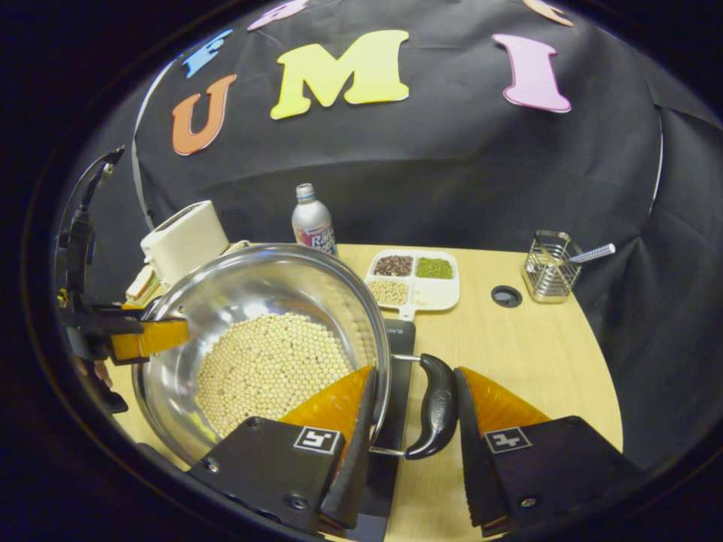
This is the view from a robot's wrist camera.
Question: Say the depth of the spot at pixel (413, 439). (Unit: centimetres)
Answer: That's 19.1 centimetres.

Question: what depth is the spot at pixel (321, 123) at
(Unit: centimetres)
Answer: Somewhere near 50.3 centimetres.

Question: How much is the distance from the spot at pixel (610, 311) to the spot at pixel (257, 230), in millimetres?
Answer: Roughly 1266 millimetres in a straight line.

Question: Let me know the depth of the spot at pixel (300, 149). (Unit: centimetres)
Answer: Around 55.6 centimetres.

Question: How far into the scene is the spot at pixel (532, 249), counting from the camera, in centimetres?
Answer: Looks like 34.9 centimetres.

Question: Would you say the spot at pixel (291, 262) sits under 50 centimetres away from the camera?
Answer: Yes.

